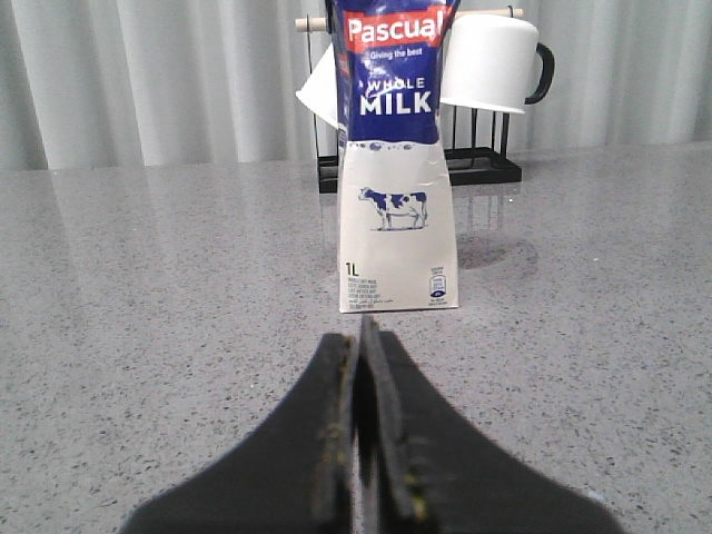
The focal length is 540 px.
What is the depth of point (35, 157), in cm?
78.5
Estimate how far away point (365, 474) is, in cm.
10.4
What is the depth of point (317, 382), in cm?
9.5
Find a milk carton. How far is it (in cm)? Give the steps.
Position in the image: (396, 167)
Edges: (340, 156), (444, 156)
Size in the image = 444 - 340 = 104 px
Real size ~ 5.7 cm
Distance from the camera = focal length * real size / size in the image = 540 * 5.7 / 104 = 29.6 cm
